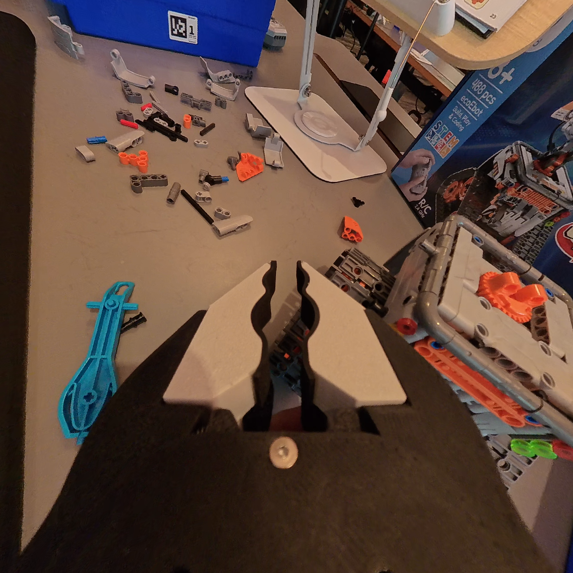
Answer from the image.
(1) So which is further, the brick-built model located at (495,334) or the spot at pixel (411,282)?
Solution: The spot at pixel (411,282), by depth.
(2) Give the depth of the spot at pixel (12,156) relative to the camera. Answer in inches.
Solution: Roughly 7.3 in.
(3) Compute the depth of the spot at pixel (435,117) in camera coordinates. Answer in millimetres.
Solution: 320 mm from the camera.
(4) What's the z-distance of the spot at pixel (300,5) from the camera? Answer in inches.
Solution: Close to 76.6 in.
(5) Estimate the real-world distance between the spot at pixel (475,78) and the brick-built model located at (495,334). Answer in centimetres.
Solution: Best guess: 34.0 cm.
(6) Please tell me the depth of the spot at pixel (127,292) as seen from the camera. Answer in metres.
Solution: Roughly 0.163 m from the viewpoint.
